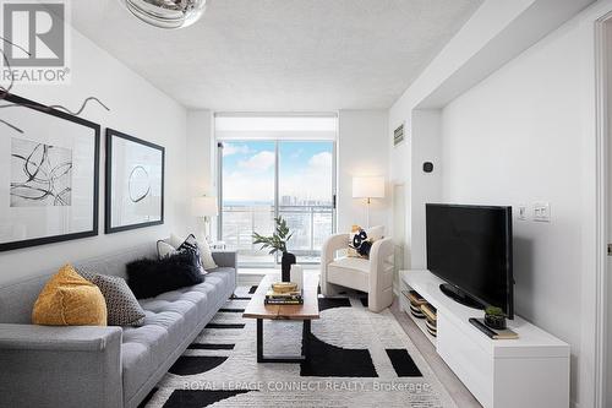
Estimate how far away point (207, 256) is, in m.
3.725
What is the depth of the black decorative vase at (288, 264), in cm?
294.8
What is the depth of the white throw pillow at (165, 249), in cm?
337.5
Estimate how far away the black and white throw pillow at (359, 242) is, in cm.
415.2
